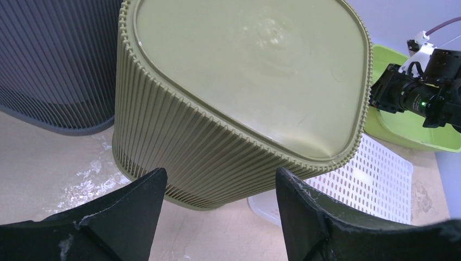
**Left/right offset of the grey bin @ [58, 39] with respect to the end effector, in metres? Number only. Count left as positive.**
0.146

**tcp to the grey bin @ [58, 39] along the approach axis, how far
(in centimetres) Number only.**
11.5

